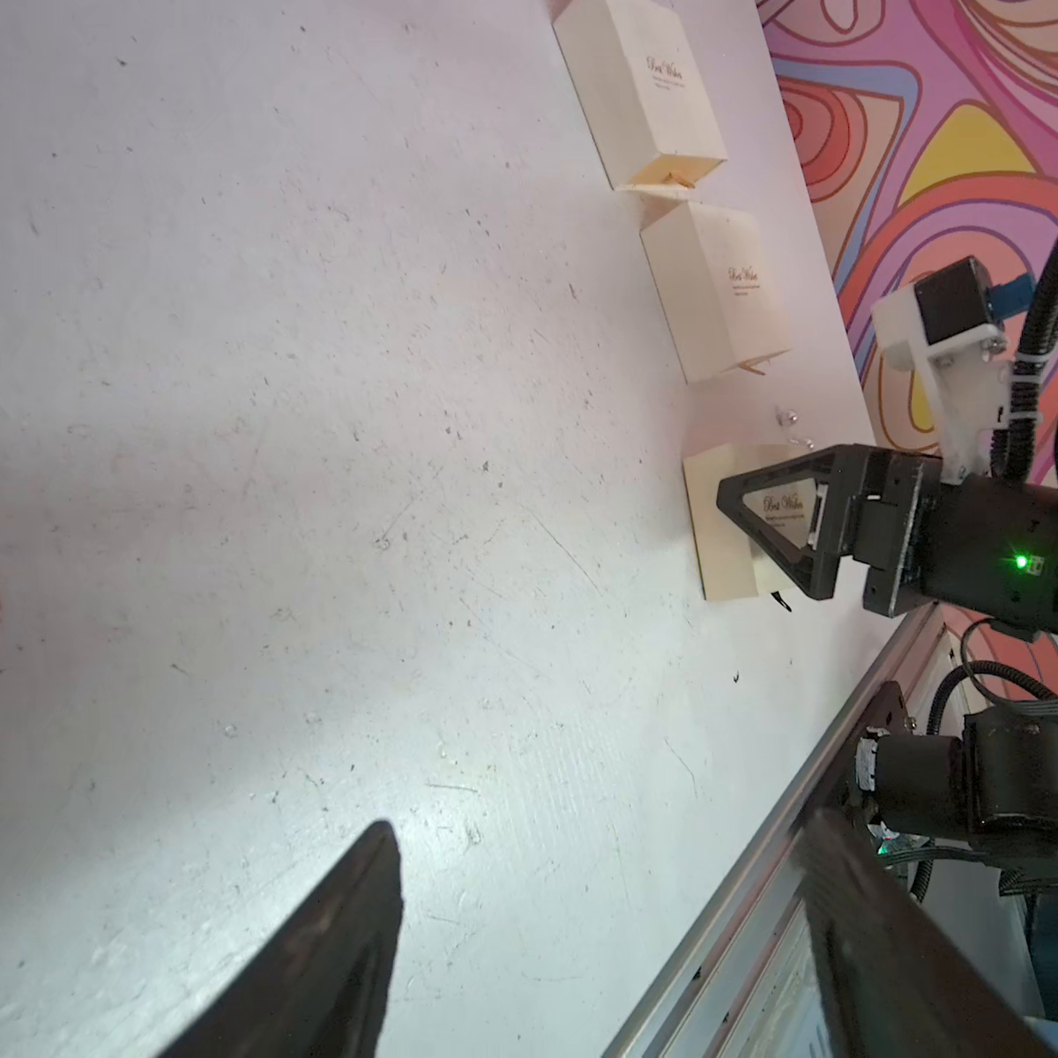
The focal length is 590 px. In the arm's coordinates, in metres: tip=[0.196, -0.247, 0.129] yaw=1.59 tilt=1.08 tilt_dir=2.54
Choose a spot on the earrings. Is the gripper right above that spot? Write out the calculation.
Earrings: pixel (786, 418)
Spot straight below the gripper: (300, 803)
Error right in the image ≈ 0.318 m
Error up in the image ≈ 0.231 m
Image right, in the arm's axes = (cos(yaw), sin(yaw)) = (cos(1.59), sin(1.59)) = (-0.019, 1.000)
Image up, in the arm's axes = (-sin(yaw), cos(yaw)) = (-1.000, -0.019)
Move = error right * image right + error up * image up = 0.318 * (-0.019, 1.000) + 0.231 * (-1.000, -0.019) = (-0.237, 0.314) m
New position = tip + move = (0.196, -0.247) + (-0.237, 0.314) = (-0.041, 0.067) m
Length of the move = sqrt((-0.237)^2 + 0.314^2) = 0.393 m
Lined up (within 0.02 m)? 0.393 >= 0.02, so no
